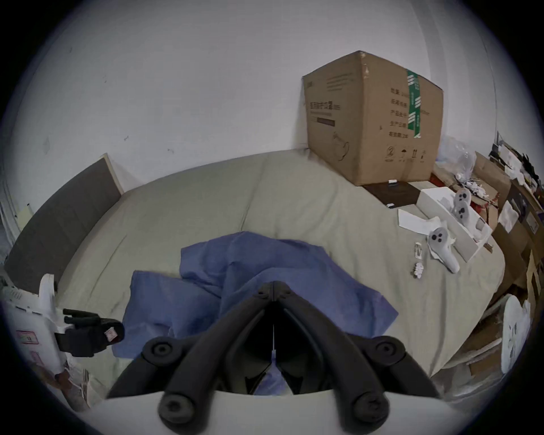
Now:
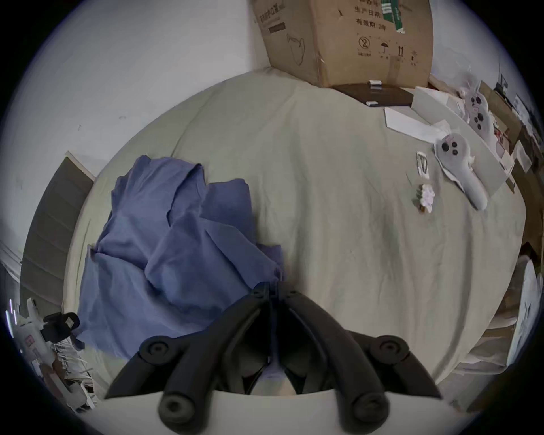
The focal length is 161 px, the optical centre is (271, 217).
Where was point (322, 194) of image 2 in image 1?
[364, 269]
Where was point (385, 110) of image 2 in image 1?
[398, 210]
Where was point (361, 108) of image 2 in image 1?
[383, 209]
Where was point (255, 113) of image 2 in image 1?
[313, 204]
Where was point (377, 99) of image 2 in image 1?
[393, 201]
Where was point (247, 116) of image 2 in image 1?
[307, 205]
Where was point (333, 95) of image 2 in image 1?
[364, 196]
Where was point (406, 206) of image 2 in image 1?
[407, 274]
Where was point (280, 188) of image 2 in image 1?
[342, 264]
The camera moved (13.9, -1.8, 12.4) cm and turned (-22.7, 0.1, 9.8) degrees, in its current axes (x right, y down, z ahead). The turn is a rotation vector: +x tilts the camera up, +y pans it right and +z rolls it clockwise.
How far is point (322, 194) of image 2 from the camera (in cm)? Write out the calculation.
In image 1: (364, 269)
Lens distortion: too large to triangulate
Depth by eye: about 17.3 cm
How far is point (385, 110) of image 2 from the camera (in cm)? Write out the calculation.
In image 1: (398, 210)
Lens distortion: too large to triangulate
Depth by eye: about 23.1 cm
